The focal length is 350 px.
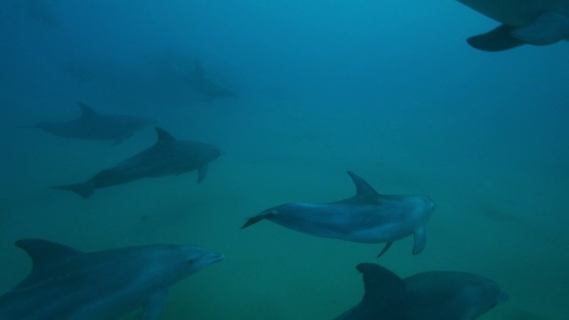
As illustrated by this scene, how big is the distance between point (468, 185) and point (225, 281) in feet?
23.4

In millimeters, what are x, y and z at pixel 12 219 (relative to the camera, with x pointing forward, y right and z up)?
(6145, -4816, -1048)

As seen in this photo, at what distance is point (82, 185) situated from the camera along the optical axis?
4859 millimetres

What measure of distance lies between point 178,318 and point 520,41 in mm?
4525

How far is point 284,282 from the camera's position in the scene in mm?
4789

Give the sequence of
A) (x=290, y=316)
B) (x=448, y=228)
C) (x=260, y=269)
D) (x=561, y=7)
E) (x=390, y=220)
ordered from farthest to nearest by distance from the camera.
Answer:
(x=448, y=228), (x=260, y=269), (x=290, y=316), (x=390, y=220), (x=561, y=7)

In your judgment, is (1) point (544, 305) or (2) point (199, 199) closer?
(1) point (544, 305)

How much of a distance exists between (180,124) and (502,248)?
10.1 meters

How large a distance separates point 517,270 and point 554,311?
0.88 metres

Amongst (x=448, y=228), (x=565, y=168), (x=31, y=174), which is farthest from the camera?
(x=565, y=168)

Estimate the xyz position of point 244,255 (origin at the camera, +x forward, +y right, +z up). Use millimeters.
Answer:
(5293, -618, -1460)

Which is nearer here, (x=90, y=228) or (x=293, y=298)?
(x=293, y=298)

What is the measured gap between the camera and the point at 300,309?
4.30 m

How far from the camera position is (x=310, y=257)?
17.5ft

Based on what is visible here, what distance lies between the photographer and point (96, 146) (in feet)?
32.6

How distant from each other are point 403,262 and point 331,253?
3.62 feet

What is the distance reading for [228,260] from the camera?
5.18 meters

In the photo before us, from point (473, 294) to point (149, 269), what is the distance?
272 centimetres

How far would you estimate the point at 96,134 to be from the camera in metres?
7.84

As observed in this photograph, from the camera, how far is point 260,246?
5.52 m

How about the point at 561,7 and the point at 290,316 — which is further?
the point at 290,316

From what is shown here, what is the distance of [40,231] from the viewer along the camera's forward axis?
5.79 meters

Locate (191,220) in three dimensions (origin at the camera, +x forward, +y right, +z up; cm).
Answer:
(618, -166, -107)
